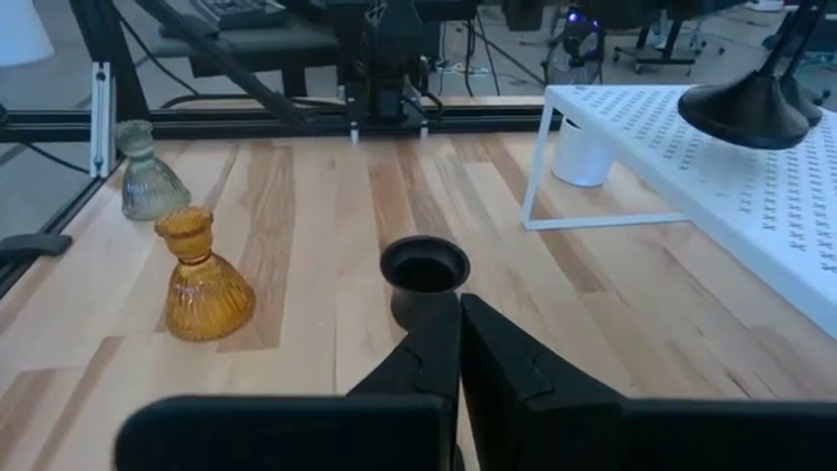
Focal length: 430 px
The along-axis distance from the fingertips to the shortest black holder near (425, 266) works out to 5cm.
